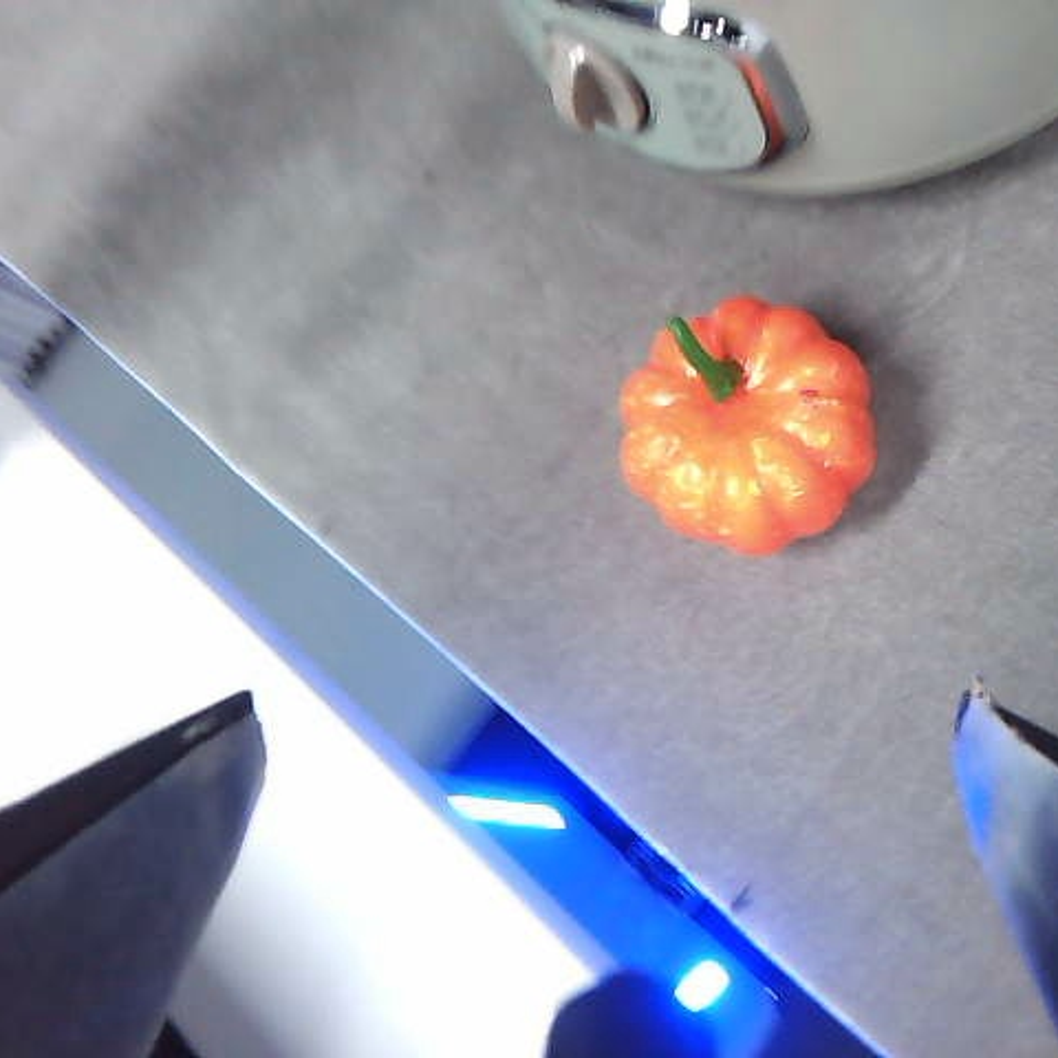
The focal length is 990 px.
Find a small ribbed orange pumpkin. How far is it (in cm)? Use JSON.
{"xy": [746, 424], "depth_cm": 30.2}
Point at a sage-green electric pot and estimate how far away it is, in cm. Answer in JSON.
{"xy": [929, 78], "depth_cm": 27.6}
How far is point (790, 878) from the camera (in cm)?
8.4
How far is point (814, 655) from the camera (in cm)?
32.9
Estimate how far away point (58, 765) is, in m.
0.42
